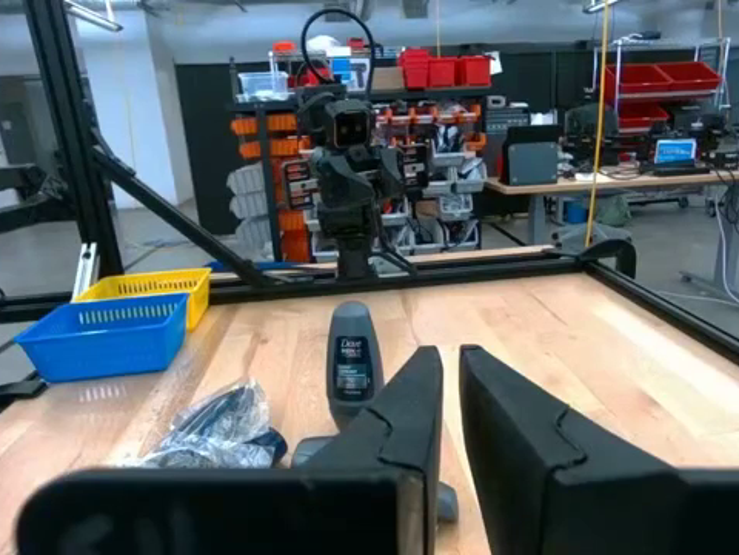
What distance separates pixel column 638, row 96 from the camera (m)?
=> About 4.34 meters
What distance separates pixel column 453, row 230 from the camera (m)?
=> About 2.42 meters
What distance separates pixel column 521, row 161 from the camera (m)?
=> About 2.24 meters
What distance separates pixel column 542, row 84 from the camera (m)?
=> About 4.36 meters
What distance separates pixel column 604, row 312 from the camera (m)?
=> About 0.62 meters
